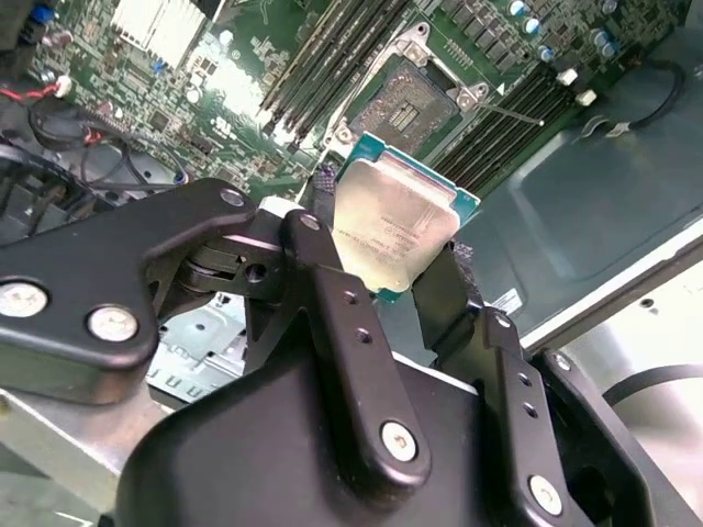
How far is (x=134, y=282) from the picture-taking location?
0.07m

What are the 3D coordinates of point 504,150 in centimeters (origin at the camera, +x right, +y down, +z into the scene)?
(11.1, -7.9, 31.1)

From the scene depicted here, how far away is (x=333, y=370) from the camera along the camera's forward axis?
70 mm

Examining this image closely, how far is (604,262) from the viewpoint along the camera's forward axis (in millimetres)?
215

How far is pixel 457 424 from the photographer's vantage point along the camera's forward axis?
8.0 centimetres

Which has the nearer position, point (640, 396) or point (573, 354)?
point (640, 396)

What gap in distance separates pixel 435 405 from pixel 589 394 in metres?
0.05

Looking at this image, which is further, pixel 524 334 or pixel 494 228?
pixel 494 228

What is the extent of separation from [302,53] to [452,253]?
0.645 feet

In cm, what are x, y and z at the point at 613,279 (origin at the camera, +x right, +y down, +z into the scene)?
(11.9, 0.8, 19.4)

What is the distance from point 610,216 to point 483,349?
170mm

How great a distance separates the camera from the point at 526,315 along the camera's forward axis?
23.5cm

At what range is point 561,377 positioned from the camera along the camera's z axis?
10.6 cm

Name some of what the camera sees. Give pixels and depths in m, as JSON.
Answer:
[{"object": "cpu", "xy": [397, 208], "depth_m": 0.142}]

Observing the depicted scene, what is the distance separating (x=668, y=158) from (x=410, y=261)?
6.53 inches

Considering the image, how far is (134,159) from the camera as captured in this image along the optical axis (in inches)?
13.31

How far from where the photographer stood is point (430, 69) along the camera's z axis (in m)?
0.28

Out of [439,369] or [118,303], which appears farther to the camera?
[439,369]
